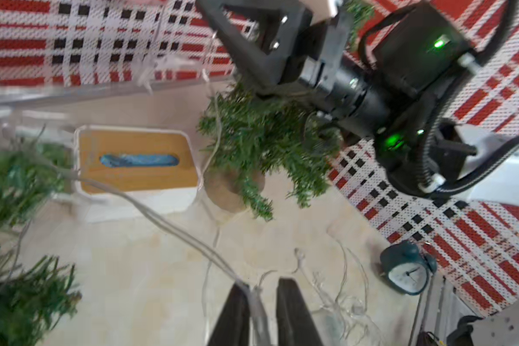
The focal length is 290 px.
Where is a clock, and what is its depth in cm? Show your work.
Pixel: (406, 270)
Edge pixels: (390, 286), (420, 248)
Apparent span = √((420 − 390)² + (286 − 248)²) = 48 px
Actual span ≈ 9.7 cm
Depth = focal length × actual span / apparent span = 290 × 9.7 / 48 = 58.6 cm
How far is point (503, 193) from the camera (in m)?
0.272
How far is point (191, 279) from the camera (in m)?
0.427
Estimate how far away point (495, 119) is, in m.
0.609
